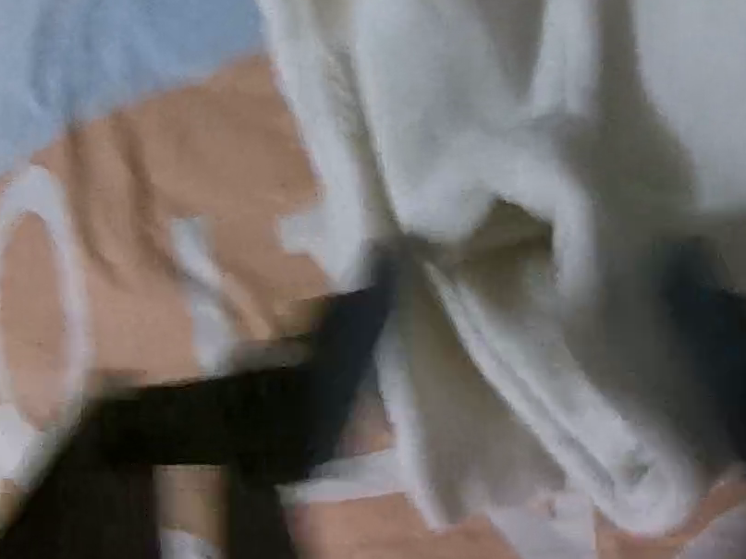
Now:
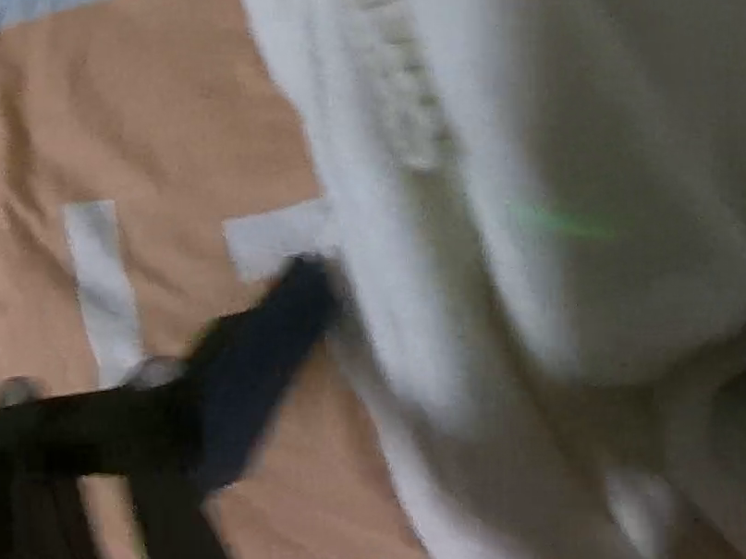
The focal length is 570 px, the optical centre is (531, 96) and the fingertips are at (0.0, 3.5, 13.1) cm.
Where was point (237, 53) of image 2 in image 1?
[281, 110]
